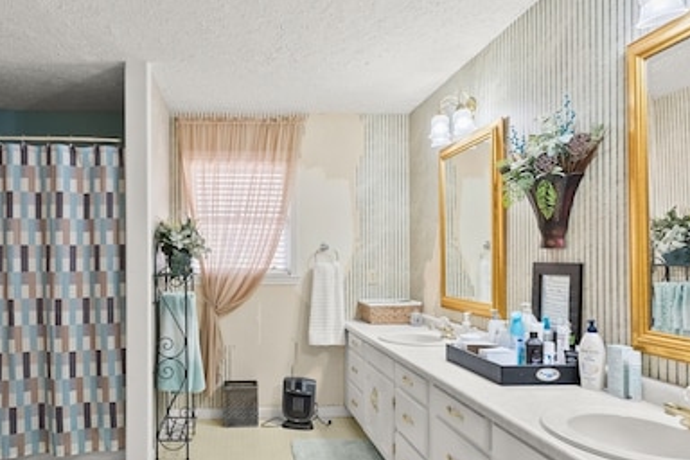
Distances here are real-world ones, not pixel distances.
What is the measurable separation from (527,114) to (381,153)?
1800 mm

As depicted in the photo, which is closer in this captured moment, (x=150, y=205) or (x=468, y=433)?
(x=468, y=433)

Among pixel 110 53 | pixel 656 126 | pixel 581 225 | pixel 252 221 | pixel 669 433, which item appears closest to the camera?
pixel 669 433

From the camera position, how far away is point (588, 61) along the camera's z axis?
239 centimetres

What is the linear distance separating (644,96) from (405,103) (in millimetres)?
2326

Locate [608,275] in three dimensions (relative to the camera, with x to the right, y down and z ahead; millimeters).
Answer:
(1013, 189, 2243)

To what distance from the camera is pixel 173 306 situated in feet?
11.5

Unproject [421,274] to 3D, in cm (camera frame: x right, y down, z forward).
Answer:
(57, 36, 423)

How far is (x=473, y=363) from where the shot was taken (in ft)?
7.83

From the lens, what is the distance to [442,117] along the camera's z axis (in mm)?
3541

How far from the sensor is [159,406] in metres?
3.66

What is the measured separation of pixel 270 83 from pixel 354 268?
1692mm

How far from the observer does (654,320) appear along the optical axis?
79.1 inches

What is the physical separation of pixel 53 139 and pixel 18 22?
29.7 inches

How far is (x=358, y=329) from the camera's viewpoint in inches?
151

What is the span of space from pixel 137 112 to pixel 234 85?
755 millimetres

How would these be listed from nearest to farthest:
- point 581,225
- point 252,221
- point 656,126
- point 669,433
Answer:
point 669,433, point 656,126, point 581,225, point 252,221

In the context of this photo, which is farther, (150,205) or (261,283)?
(261,283)

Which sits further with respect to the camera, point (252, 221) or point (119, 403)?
point (252, 221)

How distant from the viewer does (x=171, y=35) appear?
2.75m

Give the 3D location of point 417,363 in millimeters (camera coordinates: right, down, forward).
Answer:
(334, 655, 2572)

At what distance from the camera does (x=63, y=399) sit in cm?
294

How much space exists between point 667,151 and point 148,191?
8.44 ft
